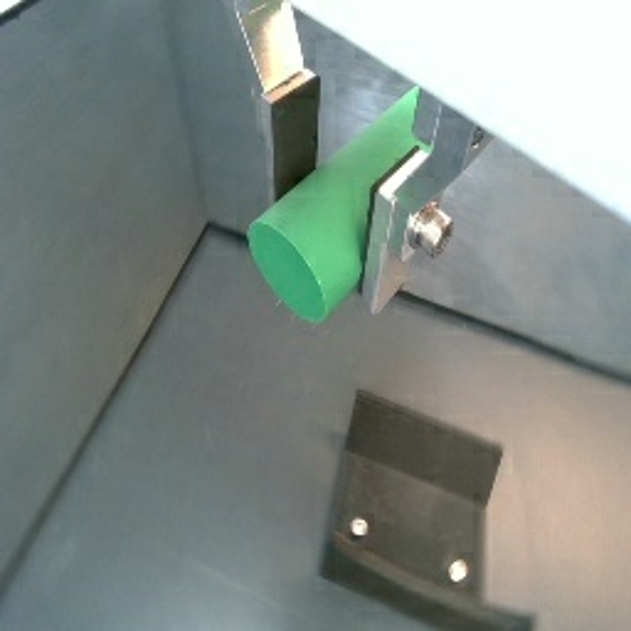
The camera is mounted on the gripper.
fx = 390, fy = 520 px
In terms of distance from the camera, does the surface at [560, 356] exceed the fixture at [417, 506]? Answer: yes
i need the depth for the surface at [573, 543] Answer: About 308 mm from the camera.
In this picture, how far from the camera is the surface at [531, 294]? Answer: Somewhere near 391 mm.
